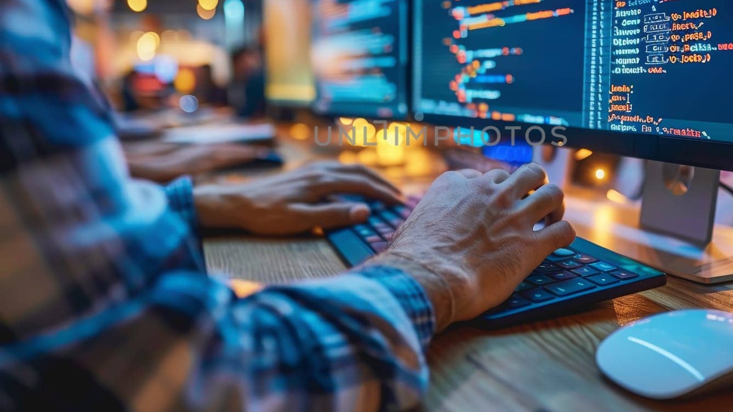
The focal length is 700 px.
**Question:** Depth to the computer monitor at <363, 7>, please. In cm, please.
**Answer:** About 103.8 centimetres

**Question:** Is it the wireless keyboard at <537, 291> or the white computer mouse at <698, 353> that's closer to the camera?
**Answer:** The white computer mouse

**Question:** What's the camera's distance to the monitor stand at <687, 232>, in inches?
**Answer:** About 23.9 inches

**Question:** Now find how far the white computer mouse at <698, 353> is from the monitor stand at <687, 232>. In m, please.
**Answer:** About 0.245 metres

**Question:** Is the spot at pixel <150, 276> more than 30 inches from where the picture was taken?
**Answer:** No

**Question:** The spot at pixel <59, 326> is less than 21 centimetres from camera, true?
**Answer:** No

